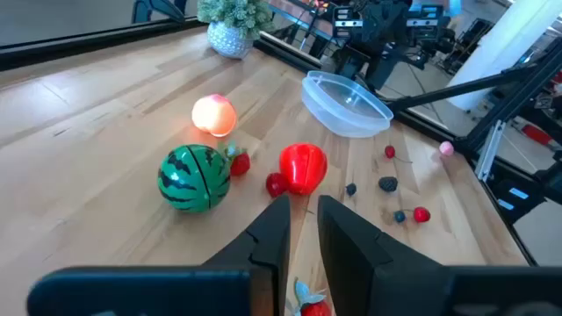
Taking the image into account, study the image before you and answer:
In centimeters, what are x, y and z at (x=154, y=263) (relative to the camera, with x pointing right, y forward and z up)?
(-9.7, 21.3, -7.8)

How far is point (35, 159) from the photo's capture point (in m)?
0.238

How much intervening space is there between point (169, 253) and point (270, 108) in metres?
0.315

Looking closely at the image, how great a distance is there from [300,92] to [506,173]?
565 millimetres

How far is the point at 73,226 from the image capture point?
0.687 ft

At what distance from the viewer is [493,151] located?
24.60 inches

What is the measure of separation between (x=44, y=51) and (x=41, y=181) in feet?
0.684

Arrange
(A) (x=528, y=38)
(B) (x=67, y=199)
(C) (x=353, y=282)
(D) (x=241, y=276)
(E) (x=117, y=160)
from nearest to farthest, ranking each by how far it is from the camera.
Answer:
1. (D) (x=241, y=276)
2. (C) (x=353, y=282)
3. (B) (x=67, y=199)
4. (E) (x=117, y=160)
5. (A) (x=528, y=38)

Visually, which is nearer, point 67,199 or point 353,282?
point 353,282

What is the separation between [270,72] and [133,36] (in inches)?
10.45

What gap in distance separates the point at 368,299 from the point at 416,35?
0.531m

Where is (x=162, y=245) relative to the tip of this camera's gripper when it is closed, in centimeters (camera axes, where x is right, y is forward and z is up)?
(-10.6, 11.7, -4.9)

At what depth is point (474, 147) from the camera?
693mm

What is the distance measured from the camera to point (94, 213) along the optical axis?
0.223m

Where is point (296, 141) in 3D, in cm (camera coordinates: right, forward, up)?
(2.0, 43.3, 2.9)

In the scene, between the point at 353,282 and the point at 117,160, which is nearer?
the point at 353,282

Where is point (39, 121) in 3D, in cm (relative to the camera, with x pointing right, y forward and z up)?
(-23.3, 27.0, 3.8)

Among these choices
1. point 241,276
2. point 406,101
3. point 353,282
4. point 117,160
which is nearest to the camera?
point 241,276

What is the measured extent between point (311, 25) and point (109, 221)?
1618 mm

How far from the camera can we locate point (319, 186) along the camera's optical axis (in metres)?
0.372

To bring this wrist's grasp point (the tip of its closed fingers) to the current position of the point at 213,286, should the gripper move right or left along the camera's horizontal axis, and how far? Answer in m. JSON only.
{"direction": "left", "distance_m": 0.019}

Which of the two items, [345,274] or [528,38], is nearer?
[345,274]

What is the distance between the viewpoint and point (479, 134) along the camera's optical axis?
682mm

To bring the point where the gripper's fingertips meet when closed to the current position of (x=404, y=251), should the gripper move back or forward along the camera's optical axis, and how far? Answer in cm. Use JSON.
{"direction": "back", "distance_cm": 4.5}

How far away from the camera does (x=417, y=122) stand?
0.706 m

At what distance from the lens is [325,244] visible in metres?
0.093

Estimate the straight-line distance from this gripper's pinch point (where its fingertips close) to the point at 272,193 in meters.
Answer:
0.208
